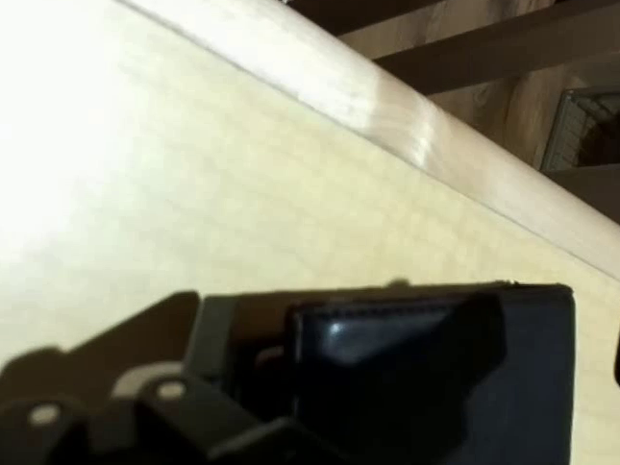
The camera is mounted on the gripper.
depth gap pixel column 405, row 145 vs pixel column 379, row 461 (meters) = 0.036
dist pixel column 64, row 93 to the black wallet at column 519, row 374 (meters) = 0.127
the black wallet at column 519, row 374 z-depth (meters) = 0.180
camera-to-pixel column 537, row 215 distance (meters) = 0.238
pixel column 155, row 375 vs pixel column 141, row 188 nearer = pixel column 155, row 375
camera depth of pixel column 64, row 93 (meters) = 0.140
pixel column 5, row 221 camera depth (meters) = 0.136
